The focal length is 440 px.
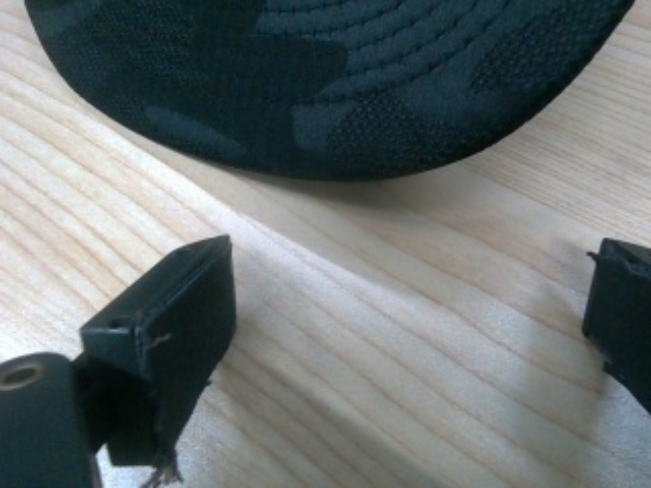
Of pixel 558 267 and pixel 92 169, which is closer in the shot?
pixel 558 267

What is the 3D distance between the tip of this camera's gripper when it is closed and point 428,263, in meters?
0.007

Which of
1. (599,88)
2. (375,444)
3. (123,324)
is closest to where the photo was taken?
(123,324)

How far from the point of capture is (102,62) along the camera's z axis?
133 millimetres

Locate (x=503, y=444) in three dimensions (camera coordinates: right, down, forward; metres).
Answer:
(0.038, 0.043, 0.090)

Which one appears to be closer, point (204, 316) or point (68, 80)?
point (204, 316)

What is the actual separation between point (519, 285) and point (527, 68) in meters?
0.052

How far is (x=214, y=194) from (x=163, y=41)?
0.138 ft

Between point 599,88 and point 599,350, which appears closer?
point 599,350

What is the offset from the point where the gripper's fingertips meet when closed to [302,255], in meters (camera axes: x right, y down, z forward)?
(-0.025, -0.004, 0.003)

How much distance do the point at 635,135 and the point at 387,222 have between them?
8.1cm

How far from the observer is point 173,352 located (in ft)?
0.229

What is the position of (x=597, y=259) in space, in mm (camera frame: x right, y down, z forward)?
(53, 3, 81)

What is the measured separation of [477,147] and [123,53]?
10.2cm

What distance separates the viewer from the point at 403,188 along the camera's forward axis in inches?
4.78

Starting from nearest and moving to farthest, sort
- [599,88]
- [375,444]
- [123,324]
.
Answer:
[123,324], [375,444], [599,88]

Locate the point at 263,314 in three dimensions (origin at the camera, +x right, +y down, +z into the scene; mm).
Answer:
(-15, 17, 108)

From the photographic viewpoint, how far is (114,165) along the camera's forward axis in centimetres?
13.3

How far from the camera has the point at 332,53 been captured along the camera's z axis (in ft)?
0.323

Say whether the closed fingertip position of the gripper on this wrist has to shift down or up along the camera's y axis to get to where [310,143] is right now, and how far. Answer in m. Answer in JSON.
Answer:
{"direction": "up", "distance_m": 0.030}

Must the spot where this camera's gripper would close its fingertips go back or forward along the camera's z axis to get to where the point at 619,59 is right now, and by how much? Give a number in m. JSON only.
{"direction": "forward", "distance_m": 0.026}

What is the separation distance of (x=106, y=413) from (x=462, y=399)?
69 mm

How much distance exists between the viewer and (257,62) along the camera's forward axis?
0.355 ft

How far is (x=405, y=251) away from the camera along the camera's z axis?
0.370ft

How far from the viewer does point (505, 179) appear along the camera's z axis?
4.72 inches

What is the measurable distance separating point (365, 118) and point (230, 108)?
38mm

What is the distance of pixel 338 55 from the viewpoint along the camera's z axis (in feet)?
0.321
